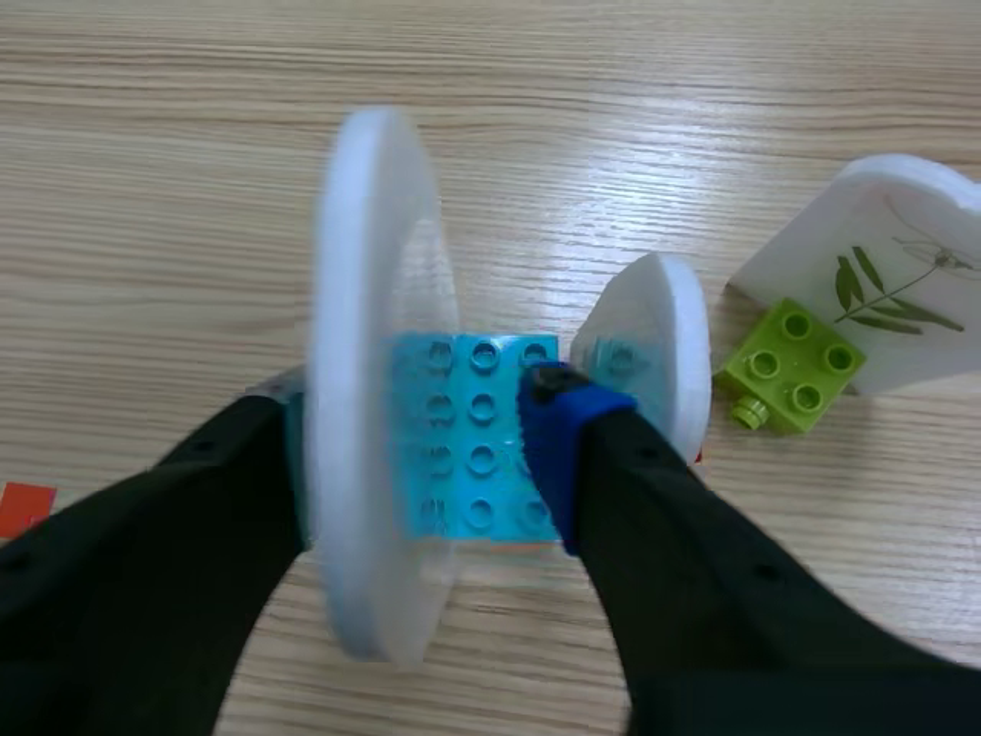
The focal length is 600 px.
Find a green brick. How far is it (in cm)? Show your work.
Position in the image: (790, 361)
Endpoints: (744, 427), (823, 325)
Apparent size = sqrt((823 - 744)^2 + (427 - 325)^2) = 129 px
Physical size ≈ 4.1 cm
Depth = focal length * physical size / apparent size = 600 * 4.1 / 129 = 19.1 cm
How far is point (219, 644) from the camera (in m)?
0.08
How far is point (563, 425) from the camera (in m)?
0.09
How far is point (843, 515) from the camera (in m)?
0.20
